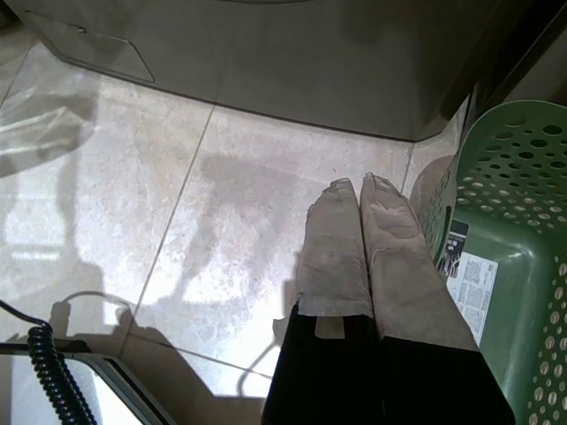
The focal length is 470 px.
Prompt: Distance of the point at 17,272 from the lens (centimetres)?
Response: It's roughly 74.5 cm from the lens.

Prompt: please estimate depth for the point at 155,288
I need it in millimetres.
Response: About 731 mm from the camera.

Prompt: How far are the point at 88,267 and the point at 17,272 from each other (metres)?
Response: It's about 0.109 m.

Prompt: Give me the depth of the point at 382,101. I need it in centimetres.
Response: About 64.3 cm from the camera.

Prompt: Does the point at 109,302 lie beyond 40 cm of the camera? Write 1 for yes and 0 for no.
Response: 1

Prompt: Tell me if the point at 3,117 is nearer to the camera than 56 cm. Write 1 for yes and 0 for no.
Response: 0

